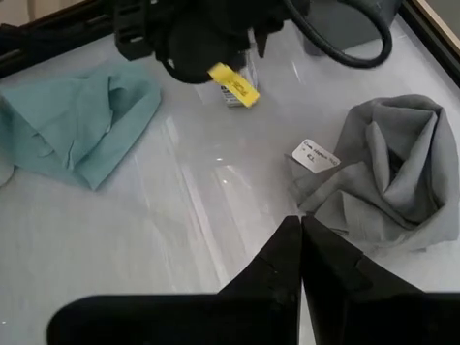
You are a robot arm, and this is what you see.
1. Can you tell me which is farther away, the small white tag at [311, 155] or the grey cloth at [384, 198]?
small white tag
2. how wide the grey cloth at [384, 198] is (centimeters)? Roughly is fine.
16
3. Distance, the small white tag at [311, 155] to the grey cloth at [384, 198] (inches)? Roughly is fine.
4
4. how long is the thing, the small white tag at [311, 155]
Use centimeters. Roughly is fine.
4
